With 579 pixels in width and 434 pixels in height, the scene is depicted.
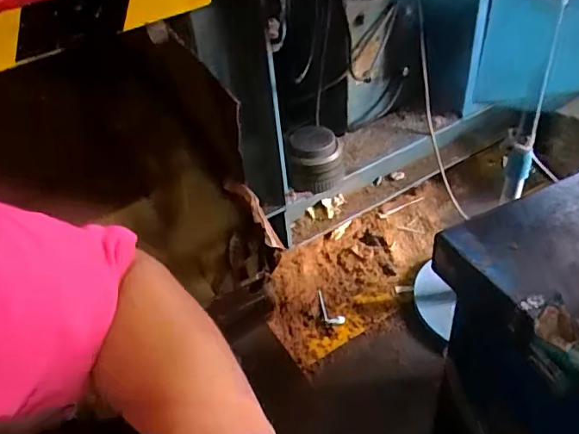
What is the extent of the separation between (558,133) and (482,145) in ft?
0.68

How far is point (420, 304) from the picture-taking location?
50.33 inches

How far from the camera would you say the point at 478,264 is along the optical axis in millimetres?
493

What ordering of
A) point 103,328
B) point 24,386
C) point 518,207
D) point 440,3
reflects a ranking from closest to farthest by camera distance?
point 24,386, point 103,328, point 518,207, point 440,3

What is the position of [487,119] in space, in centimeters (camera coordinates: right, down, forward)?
(56.2, -27.8, 150.0)

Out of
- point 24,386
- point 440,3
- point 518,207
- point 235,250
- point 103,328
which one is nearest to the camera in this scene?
point 24,386

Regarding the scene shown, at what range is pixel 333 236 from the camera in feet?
4.56

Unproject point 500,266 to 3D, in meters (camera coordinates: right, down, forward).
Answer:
(0.195, 0.046, 0.488)

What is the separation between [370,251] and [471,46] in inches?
23.25

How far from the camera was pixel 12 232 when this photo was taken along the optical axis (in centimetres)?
25.7

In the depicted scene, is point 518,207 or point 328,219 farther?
point 328,219

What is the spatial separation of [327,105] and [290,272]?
1.613 feet

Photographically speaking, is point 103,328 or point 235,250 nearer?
point 103,328

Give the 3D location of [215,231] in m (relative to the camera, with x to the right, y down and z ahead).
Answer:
(-0.142, 0.028, 1.004)

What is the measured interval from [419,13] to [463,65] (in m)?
0.19

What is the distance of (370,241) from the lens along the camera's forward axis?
140.6 centimetres

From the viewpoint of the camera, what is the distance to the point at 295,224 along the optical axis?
1340 millimetres

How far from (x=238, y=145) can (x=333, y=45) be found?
547mm

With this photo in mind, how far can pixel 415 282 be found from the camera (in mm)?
1301

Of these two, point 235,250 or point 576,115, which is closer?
point 235,250

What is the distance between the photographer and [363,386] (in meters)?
1.21

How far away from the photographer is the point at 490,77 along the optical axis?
1391mm

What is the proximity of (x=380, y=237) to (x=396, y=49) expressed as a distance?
49.3cm
